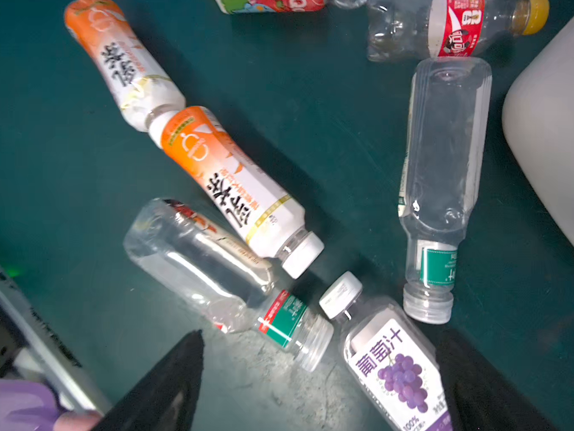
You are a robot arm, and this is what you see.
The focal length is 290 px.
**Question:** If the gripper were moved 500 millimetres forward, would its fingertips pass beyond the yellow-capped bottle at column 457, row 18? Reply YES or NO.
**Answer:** YES

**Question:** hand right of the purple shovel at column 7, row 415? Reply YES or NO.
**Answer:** YES

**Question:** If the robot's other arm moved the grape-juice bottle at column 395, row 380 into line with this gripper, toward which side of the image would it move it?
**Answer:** left

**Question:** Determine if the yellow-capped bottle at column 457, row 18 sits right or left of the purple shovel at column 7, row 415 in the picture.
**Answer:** right

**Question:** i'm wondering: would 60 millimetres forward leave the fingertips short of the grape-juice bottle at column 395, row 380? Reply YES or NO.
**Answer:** YES

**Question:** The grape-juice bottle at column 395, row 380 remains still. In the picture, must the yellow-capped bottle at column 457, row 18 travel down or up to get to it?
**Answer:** down

